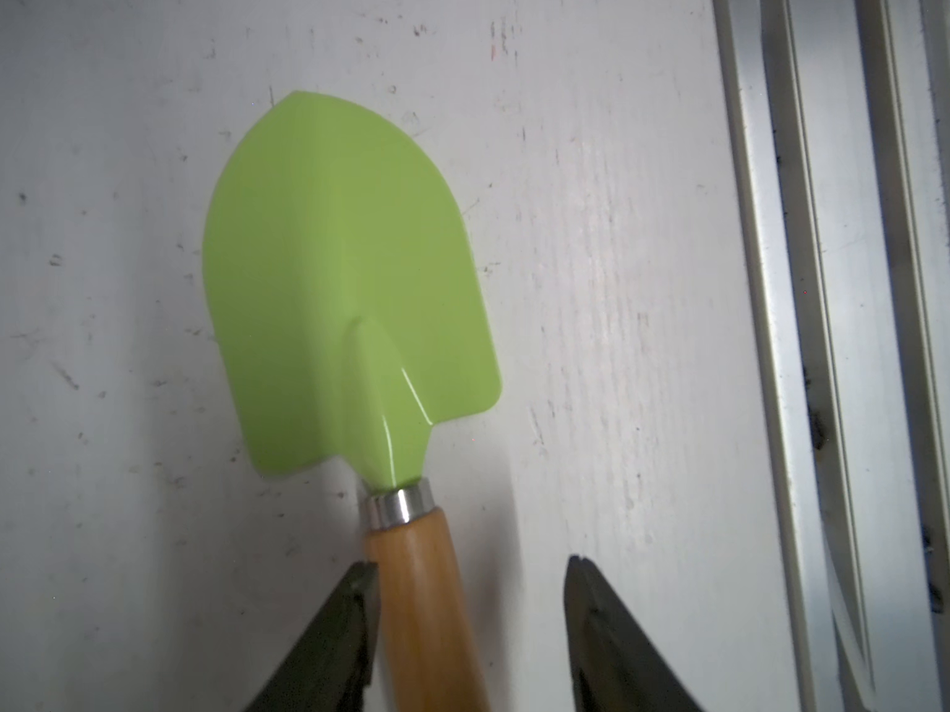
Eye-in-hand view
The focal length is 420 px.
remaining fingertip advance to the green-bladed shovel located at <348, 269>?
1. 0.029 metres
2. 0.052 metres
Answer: 2
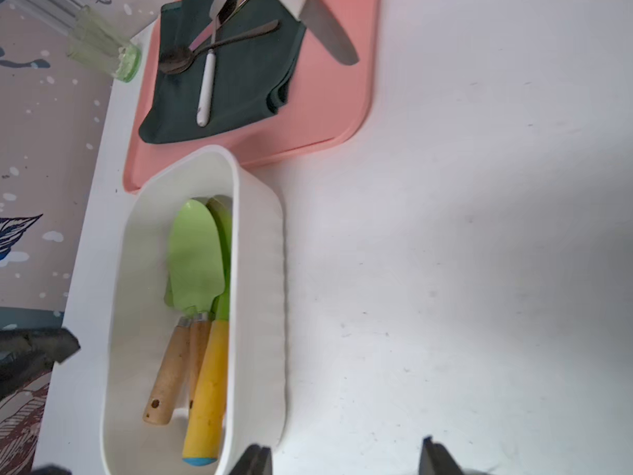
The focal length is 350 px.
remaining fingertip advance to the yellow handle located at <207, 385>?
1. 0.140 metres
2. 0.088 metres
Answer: 1
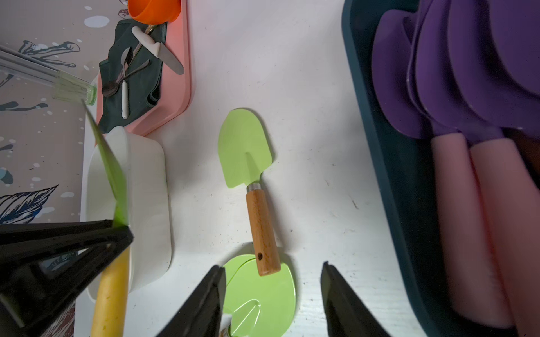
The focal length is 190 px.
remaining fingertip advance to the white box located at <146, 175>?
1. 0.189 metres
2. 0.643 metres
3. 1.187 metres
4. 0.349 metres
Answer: 1
